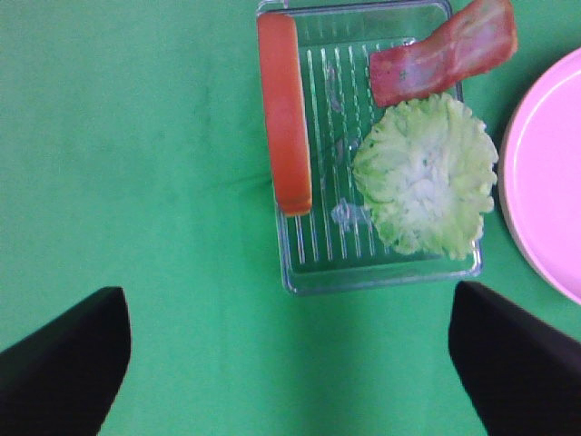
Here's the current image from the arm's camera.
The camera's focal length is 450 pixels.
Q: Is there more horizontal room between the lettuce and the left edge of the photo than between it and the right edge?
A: yes
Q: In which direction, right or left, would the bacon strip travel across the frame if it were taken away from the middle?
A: right
